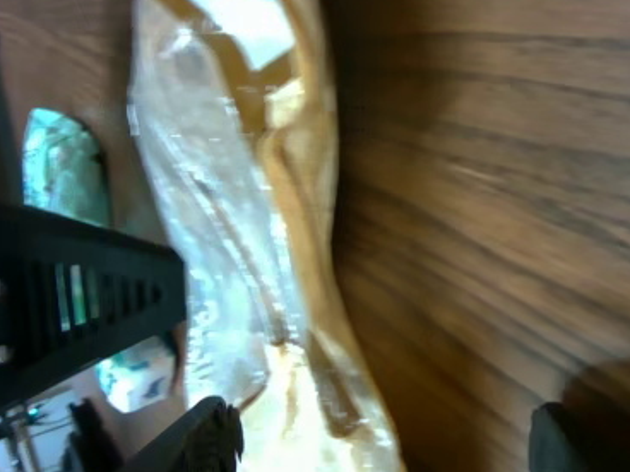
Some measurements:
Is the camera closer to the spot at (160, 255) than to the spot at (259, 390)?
no
